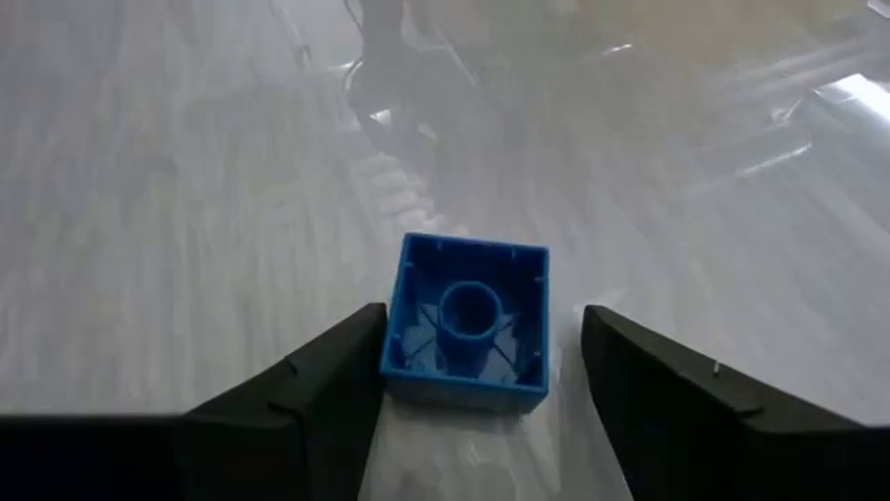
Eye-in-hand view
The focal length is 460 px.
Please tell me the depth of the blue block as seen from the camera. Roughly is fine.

That's 9 cm.

